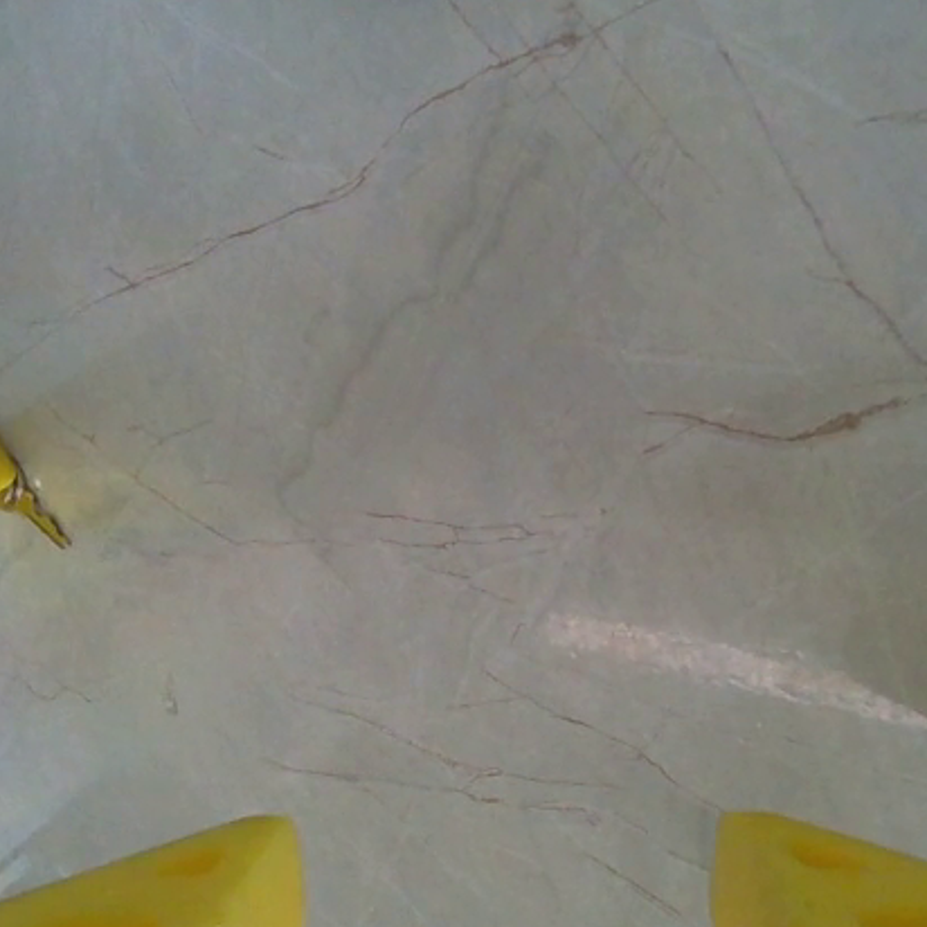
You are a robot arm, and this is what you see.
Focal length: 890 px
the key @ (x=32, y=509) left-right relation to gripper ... left
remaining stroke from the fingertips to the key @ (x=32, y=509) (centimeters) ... 12.0
